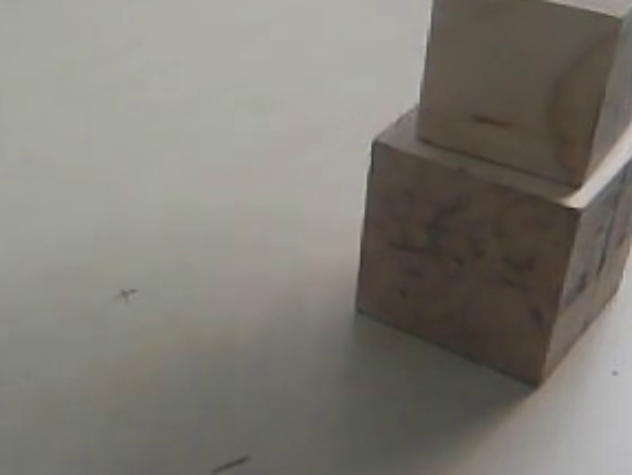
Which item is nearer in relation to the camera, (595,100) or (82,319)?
(595,100)

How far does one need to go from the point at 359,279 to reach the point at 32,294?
0.422 feet

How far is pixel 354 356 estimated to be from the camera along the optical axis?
395 mm

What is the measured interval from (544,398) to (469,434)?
0.111ft

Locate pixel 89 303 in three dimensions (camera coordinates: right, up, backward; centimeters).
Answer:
(-8.8, -2.6, -41.6)

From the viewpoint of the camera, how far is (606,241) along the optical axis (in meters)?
0.39

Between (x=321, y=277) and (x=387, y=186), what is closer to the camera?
(x=387, y=186)

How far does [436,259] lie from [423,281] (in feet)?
0.04

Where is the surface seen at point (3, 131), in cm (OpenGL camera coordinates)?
(-15.5, 5.3, -53.0)

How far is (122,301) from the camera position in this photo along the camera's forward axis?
1.370 feet

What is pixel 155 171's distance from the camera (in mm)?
499

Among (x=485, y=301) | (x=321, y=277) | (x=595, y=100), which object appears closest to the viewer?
(x=595, y=100)

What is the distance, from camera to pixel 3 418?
364mm

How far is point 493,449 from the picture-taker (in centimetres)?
36.0

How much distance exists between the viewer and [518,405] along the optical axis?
1.242ft

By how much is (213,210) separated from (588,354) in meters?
0.17

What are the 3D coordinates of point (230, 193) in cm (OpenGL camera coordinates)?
(-3.8, 2.0, -48.4)

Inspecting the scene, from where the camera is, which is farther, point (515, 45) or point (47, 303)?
point (47, 303)

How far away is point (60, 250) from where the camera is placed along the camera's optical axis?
0.45 meters

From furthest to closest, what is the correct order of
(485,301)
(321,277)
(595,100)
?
(321,277) > (485,301) > (595,100)

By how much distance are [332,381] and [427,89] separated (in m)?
0.11

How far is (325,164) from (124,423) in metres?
0.18

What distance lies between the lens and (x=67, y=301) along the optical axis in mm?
417
